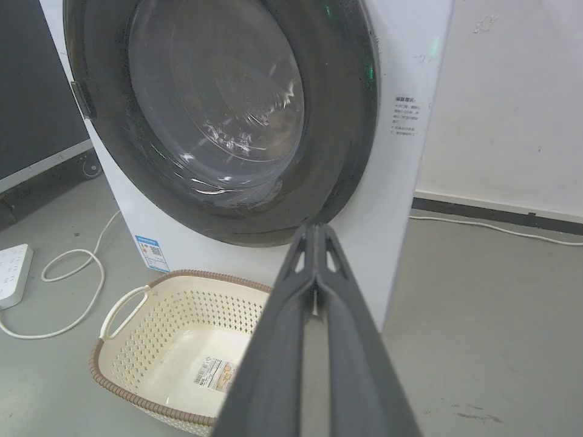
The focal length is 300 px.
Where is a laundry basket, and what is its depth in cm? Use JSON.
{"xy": [165, 362], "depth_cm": 59.6}
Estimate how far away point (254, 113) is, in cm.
48.1
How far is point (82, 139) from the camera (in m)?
1.159
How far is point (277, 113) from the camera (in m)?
0.461
